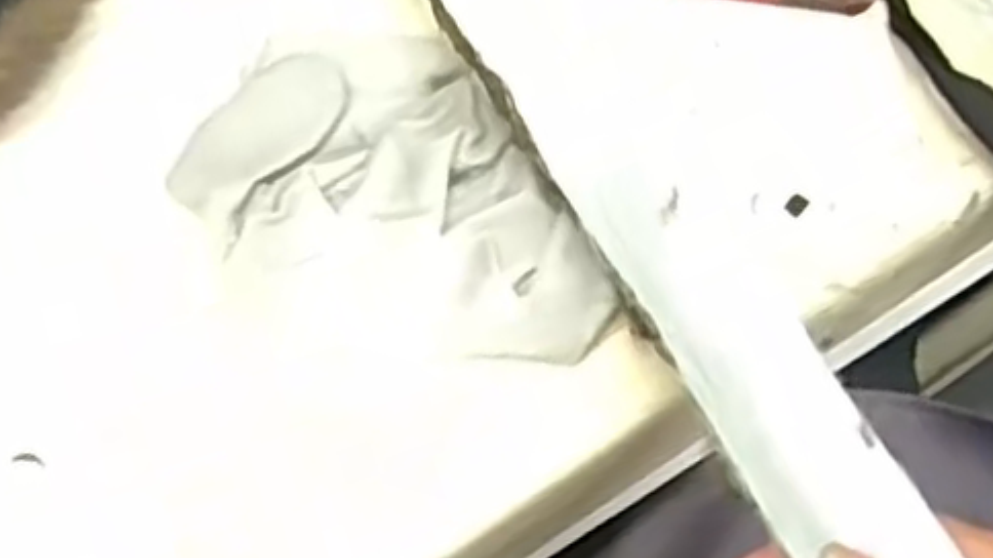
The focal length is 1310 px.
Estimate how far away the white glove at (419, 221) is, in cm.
36.5
